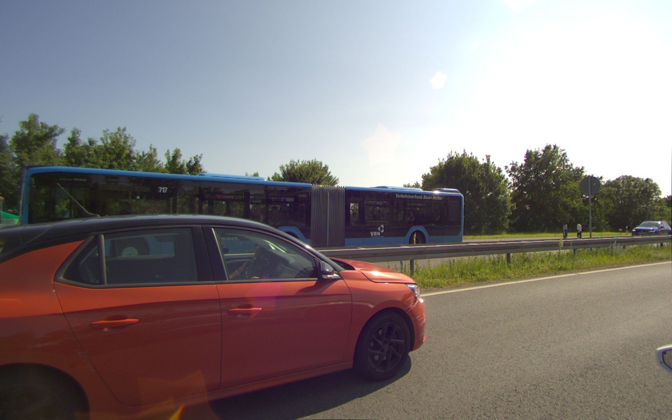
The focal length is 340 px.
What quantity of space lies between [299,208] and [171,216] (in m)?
5.94

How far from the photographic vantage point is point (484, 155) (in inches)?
1776

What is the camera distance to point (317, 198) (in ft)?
45.7

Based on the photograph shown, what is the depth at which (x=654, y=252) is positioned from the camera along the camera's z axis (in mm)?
14045

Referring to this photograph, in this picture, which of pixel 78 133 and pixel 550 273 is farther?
pixel 78 133

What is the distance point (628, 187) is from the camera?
192 feet

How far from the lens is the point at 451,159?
44131mm

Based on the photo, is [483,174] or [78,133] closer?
[78,133]

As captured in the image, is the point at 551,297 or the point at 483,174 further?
the point at 483,174

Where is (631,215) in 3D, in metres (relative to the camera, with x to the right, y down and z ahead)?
(50.07, 0.55, 58.97)

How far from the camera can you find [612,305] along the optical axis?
5.98 metres

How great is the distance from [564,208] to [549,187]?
4774 millimetres

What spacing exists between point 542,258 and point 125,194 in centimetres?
1323

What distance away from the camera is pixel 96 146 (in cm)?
2336

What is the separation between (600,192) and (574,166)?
664 cm

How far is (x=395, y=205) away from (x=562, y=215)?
4334 centimetres

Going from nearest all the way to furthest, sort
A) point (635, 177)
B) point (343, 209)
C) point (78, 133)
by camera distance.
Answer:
point (343, 209) → point (78, 133) → point (635, 177)

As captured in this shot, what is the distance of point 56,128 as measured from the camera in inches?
787

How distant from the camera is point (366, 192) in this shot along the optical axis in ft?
50.0

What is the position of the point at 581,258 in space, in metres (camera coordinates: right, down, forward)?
(8.18, 1.49, 11.61)

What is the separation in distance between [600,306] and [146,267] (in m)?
6.92

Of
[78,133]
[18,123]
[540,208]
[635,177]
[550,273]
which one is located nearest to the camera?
[550,273]

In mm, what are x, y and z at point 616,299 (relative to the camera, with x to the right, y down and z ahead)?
(5160, 1551, 6393)
